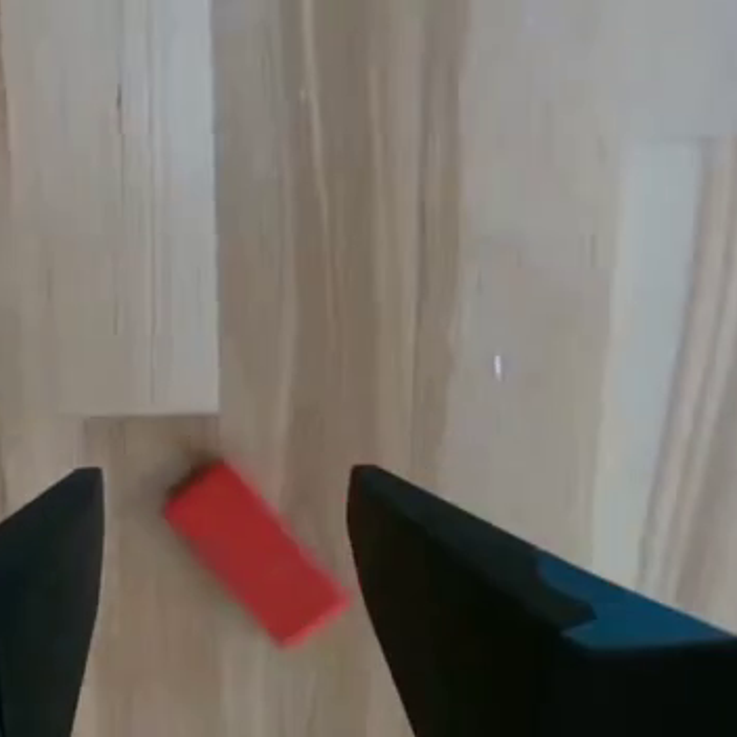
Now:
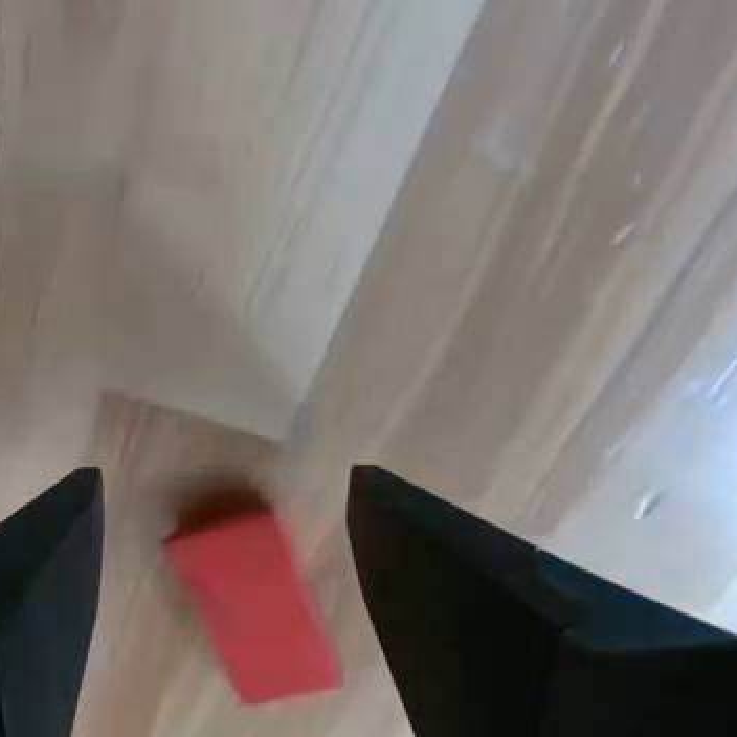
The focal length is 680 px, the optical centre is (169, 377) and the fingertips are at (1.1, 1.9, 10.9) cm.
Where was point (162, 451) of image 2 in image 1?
[137, 447]
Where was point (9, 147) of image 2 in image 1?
out of view
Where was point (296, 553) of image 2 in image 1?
[261, 492]
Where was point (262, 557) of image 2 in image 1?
[236, 502]
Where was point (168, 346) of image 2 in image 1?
[114, 371]
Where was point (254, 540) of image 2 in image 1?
[225, 488]
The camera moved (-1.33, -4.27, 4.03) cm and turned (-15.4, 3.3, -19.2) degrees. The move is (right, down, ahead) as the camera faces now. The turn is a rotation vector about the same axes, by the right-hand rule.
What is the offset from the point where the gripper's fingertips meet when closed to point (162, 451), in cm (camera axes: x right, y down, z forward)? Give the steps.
Match in image 1: (137, 447)
Lens distortion: small
Without the rotation = (137, 447) rotated by (15.4, -3.3, 19.2) degrees = (107, 245)
Parallax in y = 245 - 451 = -206 px
Pixels from centre = 245 - 377 = -132 px
Depth = (focal length * move down - pixels from centre * move ahead) / parallax = (680 * (-4.27) - (-132) * 4.03) / (-206) = (-2903.6 - (-531.96)) / (-206) = -2371.64 / (-206) = 11.5 cm
Right of the camera = (x - centre x) * depth / focal length = (162 - 169) * 11.5 / 680 = -0.1 cm
Down from the camera = (y - centre y) * depth / focal length = (451 - 377) * 11.5 / 680 = 1.3 cm
From the fingertips = (right, down, depth) - fingertips = (-0.1, 1.3, 11.5) - (1.1, 1.9, 10.9) = (-1.2, -0.6, 0.6) cm
Would closing now pinch that exact spot? maybe
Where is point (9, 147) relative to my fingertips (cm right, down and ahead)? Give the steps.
Match in image 1: out of view, so can't triangulate
Depth by eye: about 9.6 cm
Right of the camera = (x - centre x) * depth / focal length = (9 - 169) * 9.6 / 680 = -2.3 cm
Down from the camera = (y - centre y) * depth / focal length = (147 - 377) * 9.6 / 680 = -3.2 cm
From the fingertips = (right, down, depth) - fingertips = (-2.3, -3.2, 9.6) - (1.1, 1.9, 10.9) = (-3.4, -5.1, -1.3) cm
Would closing now pinch that exact spot? no
